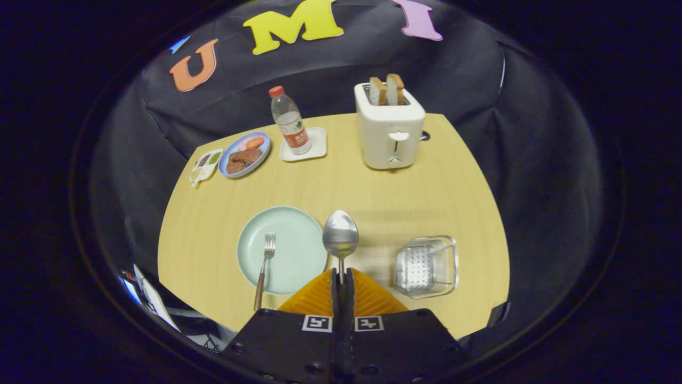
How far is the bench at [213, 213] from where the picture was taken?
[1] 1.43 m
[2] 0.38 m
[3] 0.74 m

2

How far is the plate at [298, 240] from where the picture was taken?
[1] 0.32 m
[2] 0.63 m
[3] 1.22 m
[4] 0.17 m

1

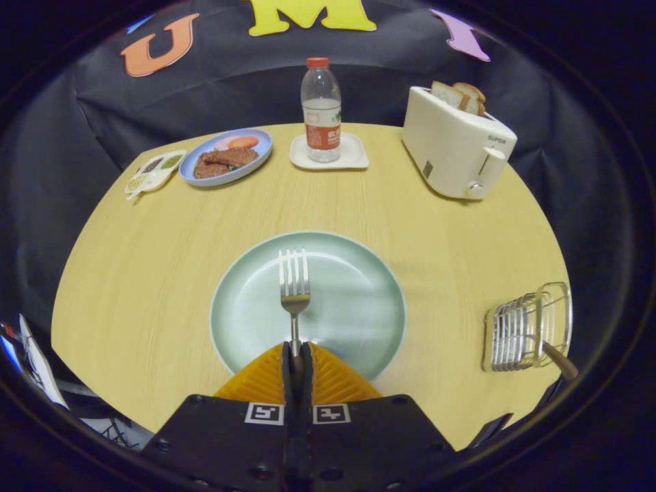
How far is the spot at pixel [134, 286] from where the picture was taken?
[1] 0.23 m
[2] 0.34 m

1

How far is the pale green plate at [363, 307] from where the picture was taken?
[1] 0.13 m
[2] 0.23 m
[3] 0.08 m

2

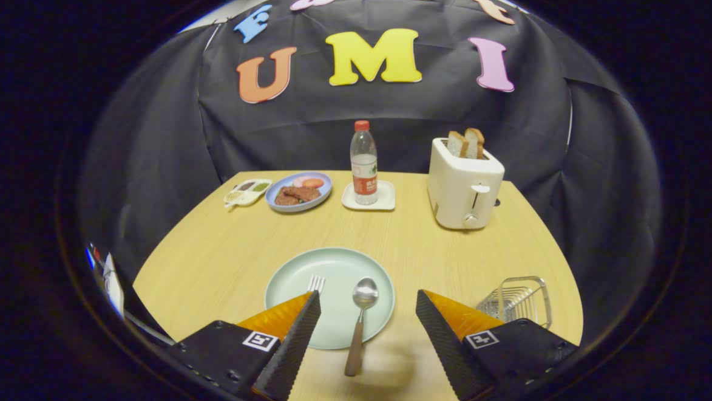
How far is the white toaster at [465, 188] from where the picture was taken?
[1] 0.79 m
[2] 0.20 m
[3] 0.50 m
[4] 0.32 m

4

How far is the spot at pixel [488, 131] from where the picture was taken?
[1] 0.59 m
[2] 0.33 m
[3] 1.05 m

1

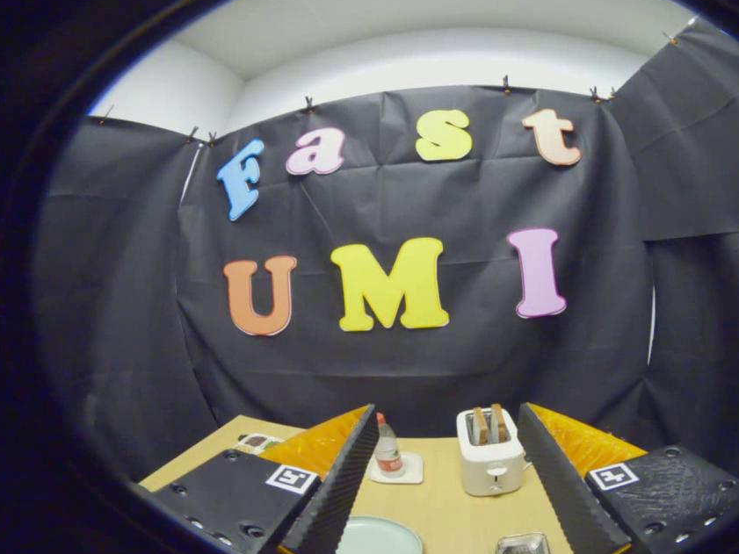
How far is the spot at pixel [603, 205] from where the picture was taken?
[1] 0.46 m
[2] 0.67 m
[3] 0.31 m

2

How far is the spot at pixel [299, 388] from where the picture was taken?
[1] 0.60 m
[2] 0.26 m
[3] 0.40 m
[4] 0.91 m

4

